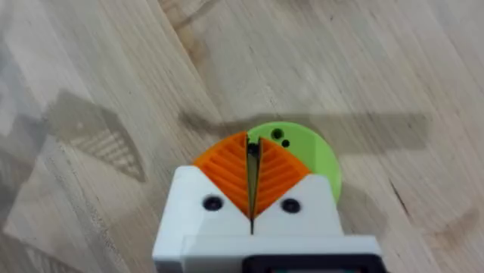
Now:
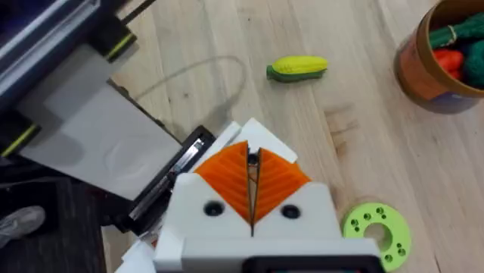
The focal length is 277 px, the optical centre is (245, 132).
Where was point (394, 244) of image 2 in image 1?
hidden
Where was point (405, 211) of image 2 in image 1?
[329, 123]
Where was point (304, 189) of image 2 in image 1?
on the gripper
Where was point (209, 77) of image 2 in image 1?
out of view
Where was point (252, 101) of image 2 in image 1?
[37, 15]
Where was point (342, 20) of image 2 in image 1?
out of view
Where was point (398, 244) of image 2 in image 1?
hidden
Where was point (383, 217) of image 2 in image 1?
[286, 143]
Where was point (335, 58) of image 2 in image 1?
out of view
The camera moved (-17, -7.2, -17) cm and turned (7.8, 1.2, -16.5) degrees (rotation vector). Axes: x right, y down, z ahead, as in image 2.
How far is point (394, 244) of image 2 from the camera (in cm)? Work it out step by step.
In image 1: hidden, so can't triangulate
Estimated depth ≈ 36.8 cm
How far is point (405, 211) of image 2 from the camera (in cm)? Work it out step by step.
In image 1: (329, 123)
Lens distortion: small
Corrected for the turn = (329, 123) rotated by (-7.8, -1.2, 16.5) degrees = (317, 184)
Shift in x = 317 − 405 = -88 px
Pixels from centre = 317 − 245 = 72 px
Depth = (focal length × move right − pixels from centre × move ahead) ÷ shift = (277 × (-17) − 72 × (-17)) ÷ (-88) = (-4709 − (-1224)) ÷ (-88) = -3485 ÷ (-88) = 39.6 cm
